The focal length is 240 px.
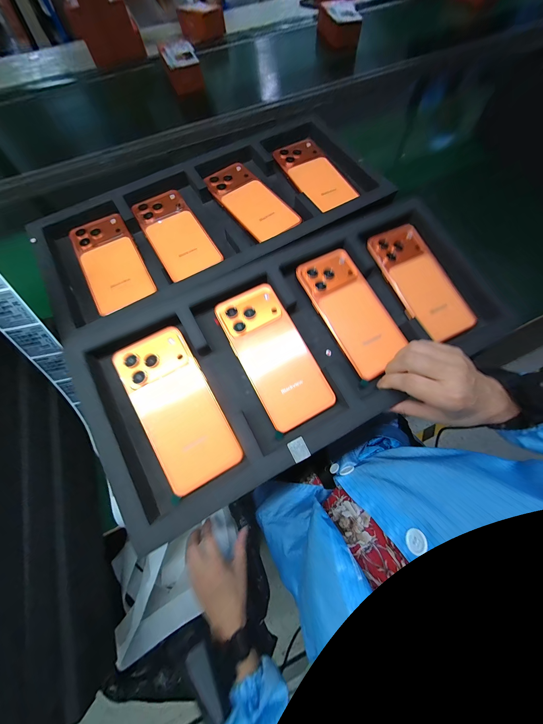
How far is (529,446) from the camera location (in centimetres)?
25.7

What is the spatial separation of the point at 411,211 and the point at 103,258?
429 millimetres

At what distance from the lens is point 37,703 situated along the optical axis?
0.220 meters

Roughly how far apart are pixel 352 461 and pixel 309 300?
11.65 inches

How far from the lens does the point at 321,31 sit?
809 mm

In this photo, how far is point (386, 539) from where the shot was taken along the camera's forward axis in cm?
23.4

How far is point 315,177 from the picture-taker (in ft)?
1.198

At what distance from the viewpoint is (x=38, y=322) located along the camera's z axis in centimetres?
24.4

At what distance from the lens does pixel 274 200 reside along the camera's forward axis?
354mm

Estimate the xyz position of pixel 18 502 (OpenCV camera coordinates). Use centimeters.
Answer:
(-28.2, 15.6, 26.2)

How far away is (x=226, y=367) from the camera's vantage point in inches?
10.68

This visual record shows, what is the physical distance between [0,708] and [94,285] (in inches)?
16.08

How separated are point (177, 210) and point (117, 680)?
75.9 cm

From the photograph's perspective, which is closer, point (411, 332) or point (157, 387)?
point (157, 387)

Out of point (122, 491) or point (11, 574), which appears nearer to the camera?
point (122, 491)

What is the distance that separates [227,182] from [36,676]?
24.29 inches

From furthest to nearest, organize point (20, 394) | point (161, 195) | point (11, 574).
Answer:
point (161, 195) > point (20, 394) > point (11, 574)

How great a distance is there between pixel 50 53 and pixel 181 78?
51.9cm

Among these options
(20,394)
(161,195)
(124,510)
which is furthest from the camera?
(161,195)

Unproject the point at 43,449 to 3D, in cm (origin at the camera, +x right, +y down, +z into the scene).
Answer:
(-29.5, 11.3, 30.4)

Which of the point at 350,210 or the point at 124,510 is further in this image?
the point at 350,210

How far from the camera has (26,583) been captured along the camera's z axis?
245mm

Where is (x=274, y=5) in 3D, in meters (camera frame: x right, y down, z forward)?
(0.014, -1.495, 0.987)
